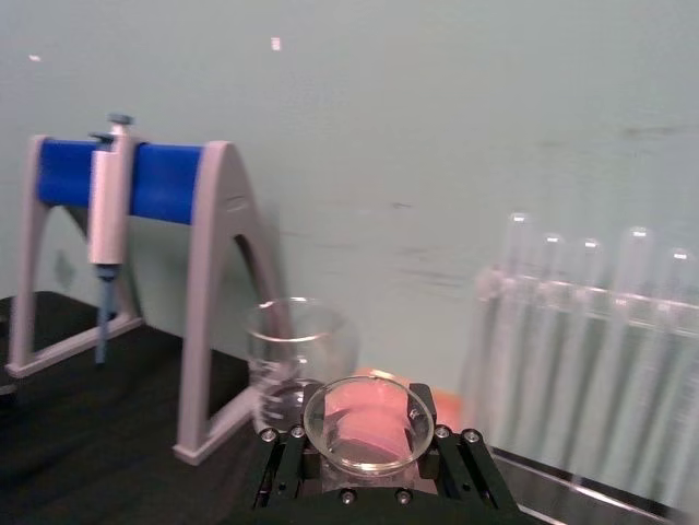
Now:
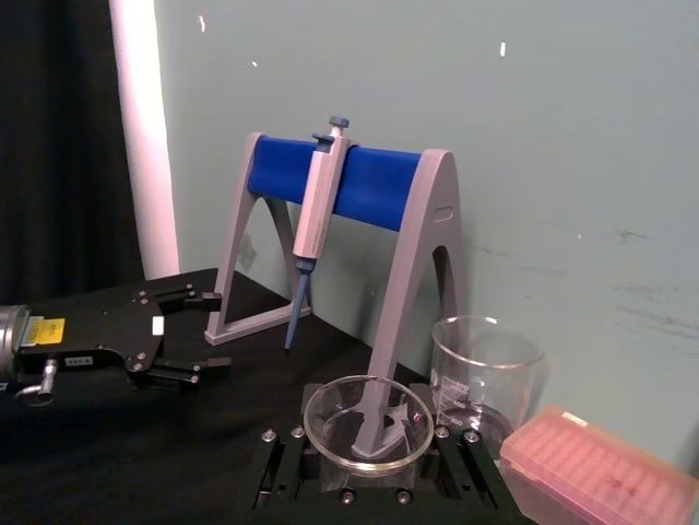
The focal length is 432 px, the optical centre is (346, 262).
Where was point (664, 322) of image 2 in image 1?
[434, 276]
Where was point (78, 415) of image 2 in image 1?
out of view
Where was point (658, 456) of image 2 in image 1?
[446, 390]
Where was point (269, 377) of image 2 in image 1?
[89, 399]
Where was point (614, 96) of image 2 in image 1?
[369, 86]
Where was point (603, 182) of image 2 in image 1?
[373, 161]
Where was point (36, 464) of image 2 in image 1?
out of view
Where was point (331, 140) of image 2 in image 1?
[112, 138]
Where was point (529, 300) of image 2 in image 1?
[334, 275]
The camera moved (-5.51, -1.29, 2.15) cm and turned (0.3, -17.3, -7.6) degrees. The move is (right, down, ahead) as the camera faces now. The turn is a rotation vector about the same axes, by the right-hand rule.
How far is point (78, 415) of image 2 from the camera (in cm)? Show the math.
Match in image 1: out of view, so can't triangulate
Depth by eye: about 42.5 cm
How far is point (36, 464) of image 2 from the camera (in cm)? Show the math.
Match in image 1: out of view, so can't triangulate
Depth by eye: about 36.6 cm
